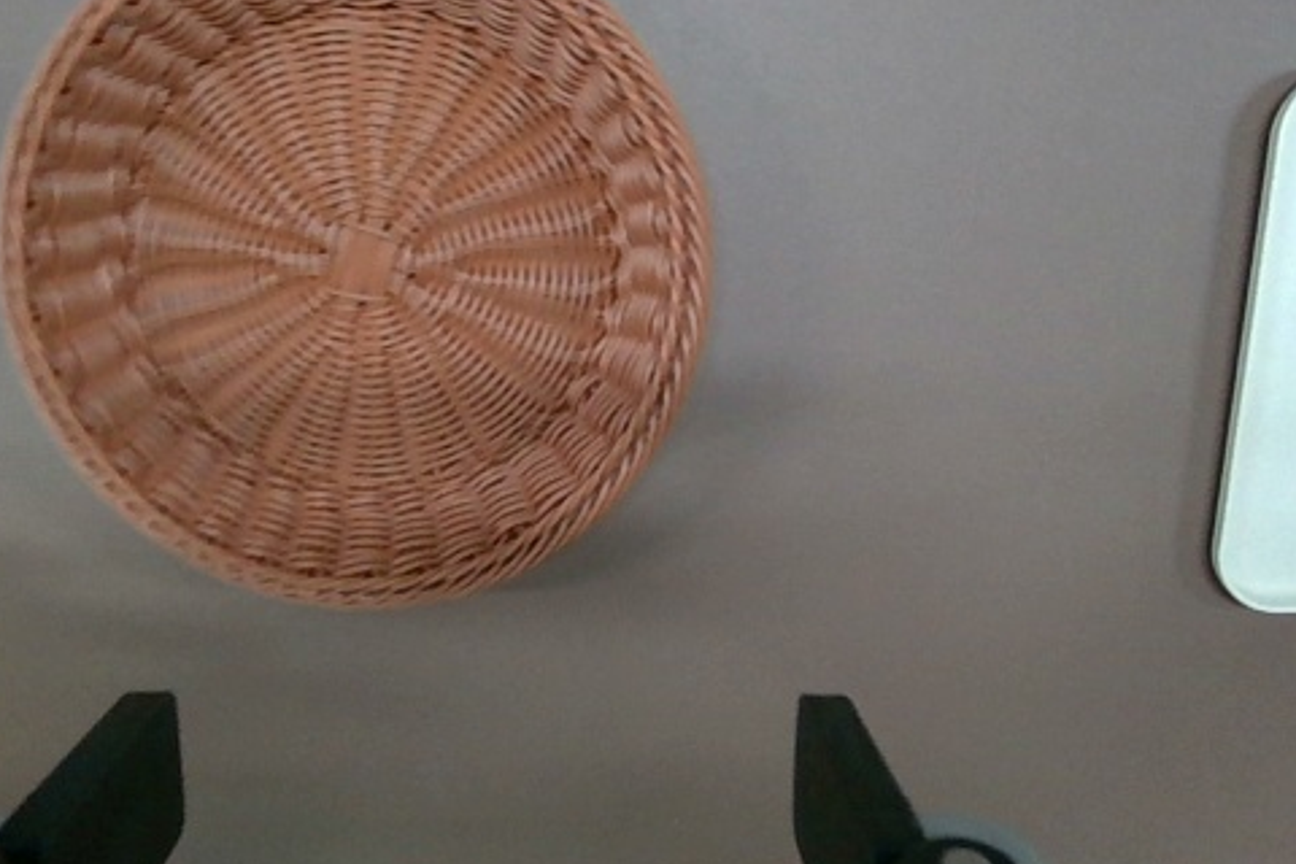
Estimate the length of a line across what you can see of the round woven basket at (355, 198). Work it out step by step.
Physical span ≈ 28.9 cm
Edge pixels: (41, 70), (665, 426)
Span in the image = √((665 − 41)² + (426 − 70)²) = 718 px
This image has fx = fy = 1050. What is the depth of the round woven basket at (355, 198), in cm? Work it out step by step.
Depth = focal length × physical span / span in the image = 1050 × 28.9 / 718 = 42.3 cm
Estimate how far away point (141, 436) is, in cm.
46.5
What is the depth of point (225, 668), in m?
0.523
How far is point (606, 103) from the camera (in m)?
0.437
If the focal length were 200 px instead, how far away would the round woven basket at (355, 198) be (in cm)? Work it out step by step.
Depth = focal length × physical span / span in the image = 200 × 28.9 / 718 = 8.1 cm
